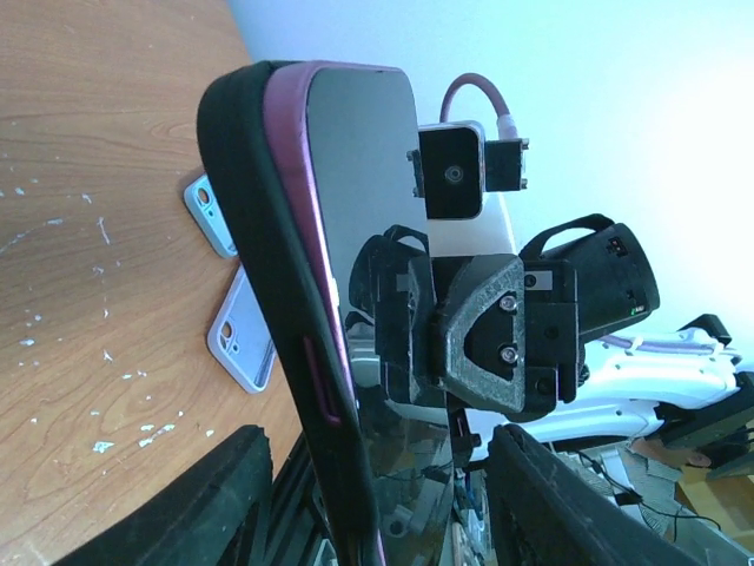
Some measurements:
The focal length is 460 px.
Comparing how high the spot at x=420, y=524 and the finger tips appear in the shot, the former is lower.
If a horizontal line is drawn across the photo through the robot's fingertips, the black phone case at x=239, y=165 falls above it.
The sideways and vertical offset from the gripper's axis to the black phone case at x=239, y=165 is 21 millimetres to the left and 59 millimetres up.
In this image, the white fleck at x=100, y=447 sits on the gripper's left.
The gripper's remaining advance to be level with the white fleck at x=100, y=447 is 125 millimetres.
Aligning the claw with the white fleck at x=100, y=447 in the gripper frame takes 159 millimetres to the left and 123 millimetres down.
